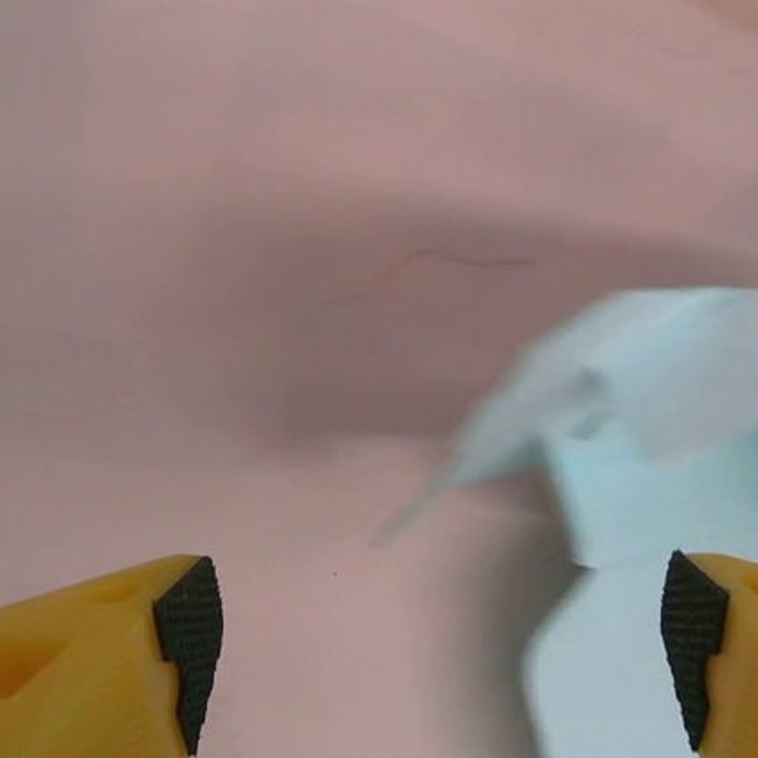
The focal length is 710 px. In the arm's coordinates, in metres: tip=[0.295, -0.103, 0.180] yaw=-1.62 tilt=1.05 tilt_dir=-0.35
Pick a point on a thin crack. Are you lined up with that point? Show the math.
Thin crack: pixel (443, 256)
Going straight down, the gripper lands at: (203, 676)
Offset right in the image ≈ 0.080 m
Offset up in the image ≈ 0.179 m
Image right, in the arm's axes = (cos(yaw), sin(yaw)) = (cos(-1.62), sin(-1.62)) = (-0.049, -0.999)
Image up, in the arm's axes = (-sin(yaw), cos(yaw)) = (0.999, -0.049)
Move = offset right × image right + offset up × image up = 0.080 × (-0.049, -0.999) + 0.179 × (0.999, -0.049) = (0.175, -0.089) m
New position = tip + move = (0.295, -0.103) + (0.175, -0.089) = (0.470, -0.192) m
Distance to move = √(0.175² + (-0.089)²) = 0.196 m
Lined up (within 0.02 m)? 0.196 ≥ 0.02, so no
